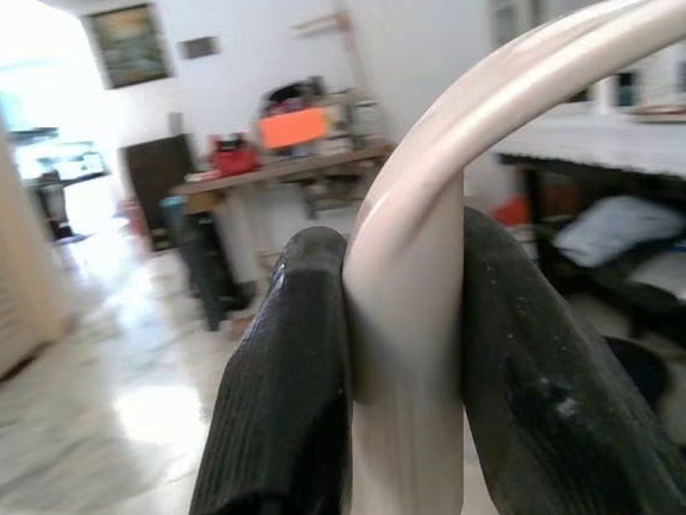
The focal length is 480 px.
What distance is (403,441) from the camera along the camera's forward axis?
0.085 metres

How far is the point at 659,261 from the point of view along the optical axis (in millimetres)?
909

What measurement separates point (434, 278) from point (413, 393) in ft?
0.073

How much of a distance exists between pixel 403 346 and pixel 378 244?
0.061 feet

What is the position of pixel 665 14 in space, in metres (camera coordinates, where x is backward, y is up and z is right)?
(-0.074, 0.038, 0.050)

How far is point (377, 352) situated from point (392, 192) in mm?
27

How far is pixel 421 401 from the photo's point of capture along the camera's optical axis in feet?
0.264

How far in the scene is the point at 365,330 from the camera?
0.075 meters

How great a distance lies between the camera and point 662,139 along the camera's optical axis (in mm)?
937

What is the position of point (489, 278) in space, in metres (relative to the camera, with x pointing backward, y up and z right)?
(-0.070, -0.003, 0.021)

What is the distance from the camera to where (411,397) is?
0.264 feet

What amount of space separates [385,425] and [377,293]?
2.8cm

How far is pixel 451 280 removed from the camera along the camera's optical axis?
7.1 centimetres

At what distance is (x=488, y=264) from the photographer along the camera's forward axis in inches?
2.84

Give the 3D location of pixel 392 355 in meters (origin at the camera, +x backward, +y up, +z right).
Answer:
(-0.076, -0.015, 0.008)

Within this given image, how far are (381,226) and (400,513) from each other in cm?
6.1

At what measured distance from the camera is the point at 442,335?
2.94 inches

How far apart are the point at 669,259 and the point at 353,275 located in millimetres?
1034
